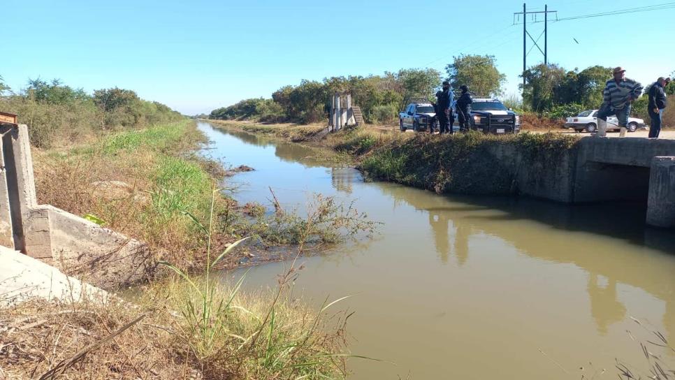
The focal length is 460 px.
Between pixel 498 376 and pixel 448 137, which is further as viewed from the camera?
pixel 448 137

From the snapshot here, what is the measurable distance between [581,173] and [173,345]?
11501 mm

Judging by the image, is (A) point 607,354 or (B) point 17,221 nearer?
(A) point 607,354

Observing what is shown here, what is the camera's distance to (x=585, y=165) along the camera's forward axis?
11.8 m

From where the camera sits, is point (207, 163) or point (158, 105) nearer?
point (207, 163)

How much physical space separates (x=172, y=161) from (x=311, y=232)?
6861mm

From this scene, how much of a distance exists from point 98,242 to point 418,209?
8050mm

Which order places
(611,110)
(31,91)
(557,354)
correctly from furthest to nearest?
(31,91) → (611,110) → (557,354)

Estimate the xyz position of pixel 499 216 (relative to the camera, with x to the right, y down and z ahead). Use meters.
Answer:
(4.05, 0.65, 11.36)

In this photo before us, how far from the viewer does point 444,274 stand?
7422mm

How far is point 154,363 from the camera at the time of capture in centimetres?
311

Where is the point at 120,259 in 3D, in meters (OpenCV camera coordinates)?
(-3.20, 1.02, 6.71)

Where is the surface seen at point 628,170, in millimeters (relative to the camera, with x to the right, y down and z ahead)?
(7766, -531, 12164)

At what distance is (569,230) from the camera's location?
9977 millimetres

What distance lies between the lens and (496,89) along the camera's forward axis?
3503cm

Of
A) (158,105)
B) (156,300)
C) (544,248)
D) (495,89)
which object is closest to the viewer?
(156,300)

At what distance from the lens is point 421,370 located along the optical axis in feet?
15.4

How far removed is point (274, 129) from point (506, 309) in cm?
4611

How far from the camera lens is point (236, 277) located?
7.28 metres

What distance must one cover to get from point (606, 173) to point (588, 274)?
574cm

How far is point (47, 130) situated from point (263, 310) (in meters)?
16.9

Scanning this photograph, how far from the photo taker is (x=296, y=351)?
12.1ft

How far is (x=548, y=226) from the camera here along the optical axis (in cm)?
1032
